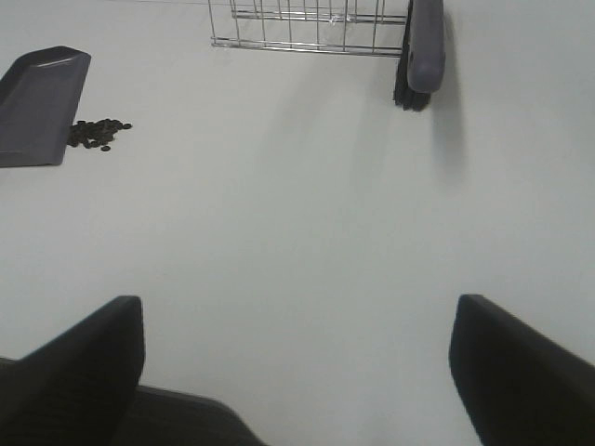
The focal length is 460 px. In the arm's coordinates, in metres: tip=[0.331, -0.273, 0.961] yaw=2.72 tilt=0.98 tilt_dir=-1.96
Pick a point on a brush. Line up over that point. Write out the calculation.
Brush: pixel (420, 52)
Where the gripper would land: below the picture
Error right in the picture ≈ 0.094 m
Error up in the picture ≈ 0.261 m
Picture right, in the arm's axes = (cos(yaw), sin(yaw)) = (cos(2.72), sin(2.72)) = (-0.912, 0.409)
Picture up, in the arm's axes = (-sin(yaw), cos(yaw)) = (-0.409, -0.912)
Move = error right · picture right + error up · picture up = 0.094 · (-0.912, 0.409) + 0.261 · (-0.409, -0.912) = (-0.192, -0.200) m
Goal = tip + move = (0.331, -0.273) + (-0.192, -0.200) = (0.139, -0.473) m
Length of the move = √((-0.192)² + (-0.200)²) = 0.277 m
Lined up already (within 0.02 m)? 0.277 ≥ 0.02, so no
